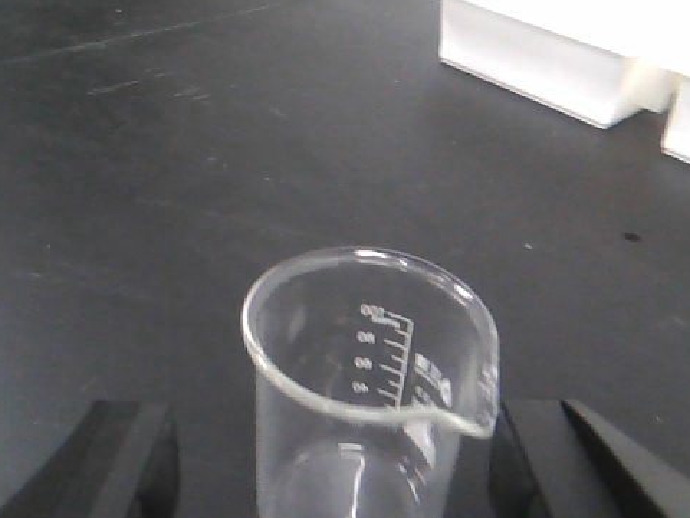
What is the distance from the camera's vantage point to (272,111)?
418mm

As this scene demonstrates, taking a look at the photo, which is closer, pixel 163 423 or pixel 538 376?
pixel 163 423

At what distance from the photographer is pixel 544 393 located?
0.841ft

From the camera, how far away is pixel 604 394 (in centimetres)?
25.8

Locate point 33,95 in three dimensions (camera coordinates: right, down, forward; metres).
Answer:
(-0.180, -0.094, 0.412)

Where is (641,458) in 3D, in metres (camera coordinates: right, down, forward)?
(0.037, 0.025, 0.090)

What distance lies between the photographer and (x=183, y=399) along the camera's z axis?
0.789 ft

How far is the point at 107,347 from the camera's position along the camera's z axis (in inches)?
10.09

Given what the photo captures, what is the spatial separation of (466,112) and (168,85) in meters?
0.18

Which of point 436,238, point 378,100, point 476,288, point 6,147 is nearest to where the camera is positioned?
point 476,288

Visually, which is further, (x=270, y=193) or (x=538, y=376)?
(x=270, y=193)

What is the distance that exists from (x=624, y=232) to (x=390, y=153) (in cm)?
12.6

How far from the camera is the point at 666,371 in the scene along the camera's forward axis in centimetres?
26.9

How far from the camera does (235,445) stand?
227 millimetres

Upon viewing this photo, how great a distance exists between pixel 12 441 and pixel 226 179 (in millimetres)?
169

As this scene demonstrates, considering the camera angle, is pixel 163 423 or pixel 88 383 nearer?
pixel 163 423

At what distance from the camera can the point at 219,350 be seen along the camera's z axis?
26.0 centimetres

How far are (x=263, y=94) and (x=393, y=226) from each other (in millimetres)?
155

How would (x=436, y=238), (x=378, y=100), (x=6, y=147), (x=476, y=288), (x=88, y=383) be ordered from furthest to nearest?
(x=378, y=100), (x=6, y=147), (x=436, y=238), (x=476, y=288), (x=88, y=383)

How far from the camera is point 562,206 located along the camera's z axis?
35.7 cm

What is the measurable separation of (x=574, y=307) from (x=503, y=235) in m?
0.05

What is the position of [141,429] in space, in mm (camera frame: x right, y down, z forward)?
(-28, 24, 99)

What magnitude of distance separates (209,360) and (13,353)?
6.8 centimetres
